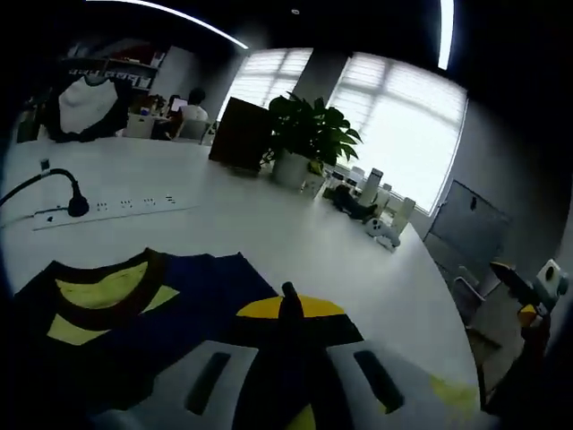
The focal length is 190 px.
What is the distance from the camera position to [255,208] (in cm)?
39.2

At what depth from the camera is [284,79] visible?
257.2 centimetres

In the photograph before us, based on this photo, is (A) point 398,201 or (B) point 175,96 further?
(B) point 175,96

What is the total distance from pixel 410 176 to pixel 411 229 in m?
1.027

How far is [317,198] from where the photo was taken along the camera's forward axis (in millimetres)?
728

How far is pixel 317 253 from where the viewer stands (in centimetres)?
31.4

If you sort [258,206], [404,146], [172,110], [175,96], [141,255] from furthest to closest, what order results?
[175,96] > [172,110] > [404,146] > [258,206] > [141,255]

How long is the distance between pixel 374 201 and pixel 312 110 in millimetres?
426

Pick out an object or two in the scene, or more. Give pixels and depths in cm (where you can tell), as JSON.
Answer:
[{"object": "white power strip", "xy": [116, 208]}, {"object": "potted plant", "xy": [309, 134], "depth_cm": 62.2}, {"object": "white controller", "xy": [383, 228], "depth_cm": 54.2}, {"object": "brown board", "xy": [242, 134], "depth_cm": 64.7}, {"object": "navy garment", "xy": [134, 313]}, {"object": "yellow-green template", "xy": [452, 391]}]

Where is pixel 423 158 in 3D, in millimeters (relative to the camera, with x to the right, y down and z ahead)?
(1482, -617, 1706)

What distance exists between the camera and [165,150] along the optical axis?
514mm

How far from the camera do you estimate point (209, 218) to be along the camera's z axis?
0.908ft

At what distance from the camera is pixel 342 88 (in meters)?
2.090

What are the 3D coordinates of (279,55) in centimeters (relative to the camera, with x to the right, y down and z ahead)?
(-24.7, -290.9, 257.3)

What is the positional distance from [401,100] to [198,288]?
2.554 meters

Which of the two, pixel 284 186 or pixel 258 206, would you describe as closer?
pixel 258 206

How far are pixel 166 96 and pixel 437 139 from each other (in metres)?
5.291

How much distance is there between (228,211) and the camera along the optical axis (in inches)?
12.77
